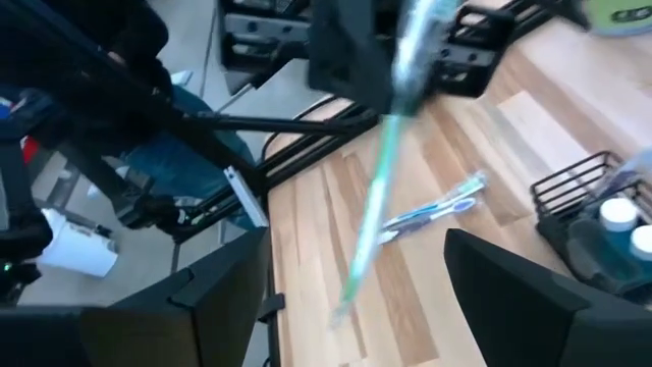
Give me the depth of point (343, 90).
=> about 0.18 metres
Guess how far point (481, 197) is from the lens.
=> about 0.45 metres
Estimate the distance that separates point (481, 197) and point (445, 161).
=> about 0.08 metres
